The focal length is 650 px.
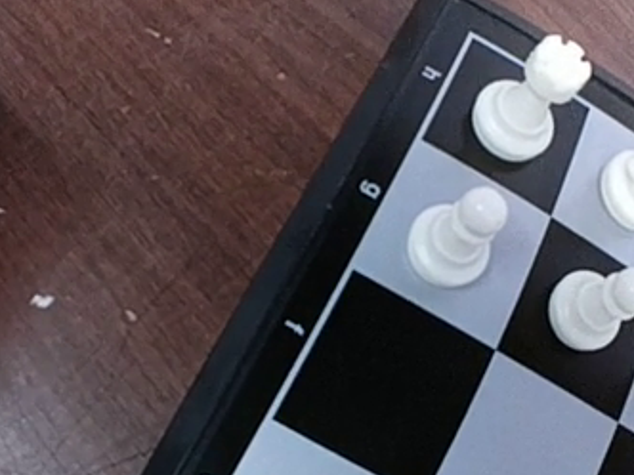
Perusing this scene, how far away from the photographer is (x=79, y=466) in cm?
11.8

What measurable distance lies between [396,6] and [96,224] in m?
0.09

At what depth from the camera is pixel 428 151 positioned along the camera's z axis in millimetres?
130

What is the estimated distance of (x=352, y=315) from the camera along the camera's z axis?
11.8 cm

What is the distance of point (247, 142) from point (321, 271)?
0.132 feet

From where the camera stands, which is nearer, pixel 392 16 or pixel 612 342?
pixel 612 342

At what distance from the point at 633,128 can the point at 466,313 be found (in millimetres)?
65

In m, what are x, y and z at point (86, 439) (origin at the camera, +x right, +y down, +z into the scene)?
(-0.046, 0.040, 0.120)

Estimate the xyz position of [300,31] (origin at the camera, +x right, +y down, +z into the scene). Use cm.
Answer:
(-0.3, -5.1, 15.5)

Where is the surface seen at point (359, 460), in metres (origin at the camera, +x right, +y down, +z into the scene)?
(0.008, 0.039, 0.110)

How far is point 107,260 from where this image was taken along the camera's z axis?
132mm

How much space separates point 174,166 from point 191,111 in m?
0.01

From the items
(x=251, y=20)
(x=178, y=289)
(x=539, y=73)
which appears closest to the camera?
(x=539, y=73)

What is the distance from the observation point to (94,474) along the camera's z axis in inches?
4.65

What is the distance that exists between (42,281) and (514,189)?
10.1cm

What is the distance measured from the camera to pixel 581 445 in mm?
116

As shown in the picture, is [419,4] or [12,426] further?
[419,4]

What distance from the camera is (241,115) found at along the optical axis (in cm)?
14.6

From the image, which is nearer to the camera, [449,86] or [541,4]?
[449,86]

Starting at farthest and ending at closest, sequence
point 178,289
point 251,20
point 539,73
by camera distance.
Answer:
point 251,20 → point 178,289 → point 539,73

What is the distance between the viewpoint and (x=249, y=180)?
0.14 m

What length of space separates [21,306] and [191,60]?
0.226ft

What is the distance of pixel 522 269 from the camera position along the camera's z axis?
0.12 m
